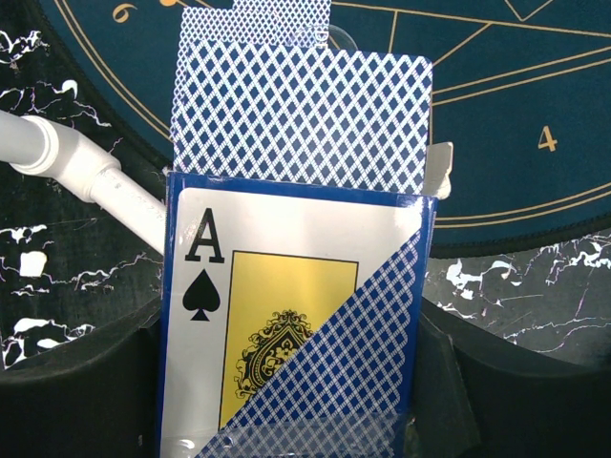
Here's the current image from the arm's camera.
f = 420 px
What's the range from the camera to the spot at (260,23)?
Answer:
Around 265 mm.
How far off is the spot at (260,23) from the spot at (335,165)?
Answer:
Around 204 mm.
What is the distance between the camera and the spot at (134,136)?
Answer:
Around 271 mm.
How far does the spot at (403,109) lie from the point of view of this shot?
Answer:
Around 102 mm.
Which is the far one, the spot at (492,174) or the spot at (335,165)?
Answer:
The spot at (492,174).
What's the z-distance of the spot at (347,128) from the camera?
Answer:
Around 101 mm.
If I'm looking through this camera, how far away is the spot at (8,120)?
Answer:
Around 204 mm.
